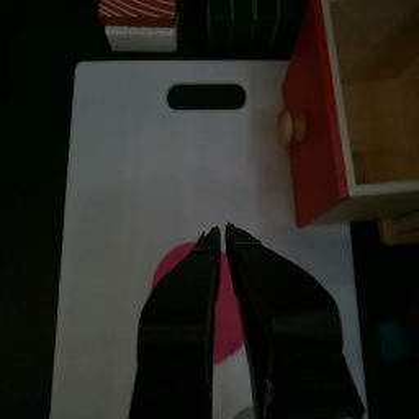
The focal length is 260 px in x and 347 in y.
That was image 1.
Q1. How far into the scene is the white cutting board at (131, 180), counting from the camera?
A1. ~258mm

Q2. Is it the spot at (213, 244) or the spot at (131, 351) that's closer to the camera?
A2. the spot at (213, 244)

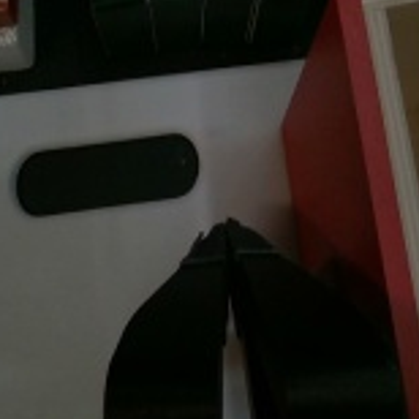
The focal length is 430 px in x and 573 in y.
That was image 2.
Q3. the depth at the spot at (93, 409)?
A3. ~184mm

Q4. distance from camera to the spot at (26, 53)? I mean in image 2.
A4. ~192mm

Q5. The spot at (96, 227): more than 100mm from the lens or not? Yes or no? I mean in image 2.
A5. yes

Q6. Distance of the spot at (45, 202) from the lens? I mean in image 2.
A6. ~194mm

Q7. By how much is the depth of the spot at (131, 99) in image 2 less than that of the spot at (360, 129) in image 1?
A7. 61mm

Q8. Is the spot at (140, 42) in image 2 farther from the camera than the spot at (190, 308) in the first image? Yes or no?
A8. yes

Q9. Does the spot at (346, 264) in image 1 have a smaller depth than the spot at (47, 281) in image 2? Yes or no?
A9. no

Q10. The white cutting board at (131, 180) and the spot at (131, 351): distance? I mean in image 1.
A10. ~121mm

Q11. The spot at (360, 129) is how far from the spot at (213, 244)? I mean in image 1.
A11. ~225mm

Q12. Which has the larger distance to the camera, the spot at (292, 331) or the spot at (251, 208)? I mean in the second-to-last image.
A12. the spot at (251, 208)

